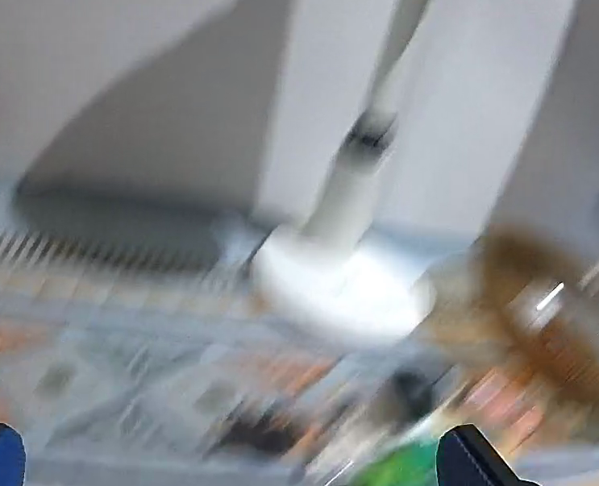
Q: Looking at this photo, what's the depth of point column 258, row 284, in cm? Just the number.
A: 40.9
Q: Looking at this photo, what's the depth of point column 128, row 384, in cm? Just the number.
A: 27.8
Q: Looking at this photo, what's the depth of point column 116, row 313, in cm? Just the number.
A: 32.9
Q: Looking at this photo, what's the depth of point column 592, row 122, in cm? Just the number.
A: 51.0
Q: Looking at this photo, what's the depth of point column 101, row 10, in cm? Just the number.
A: 36.9
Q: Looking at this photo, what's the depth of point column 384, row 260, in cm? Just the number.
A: 47.2
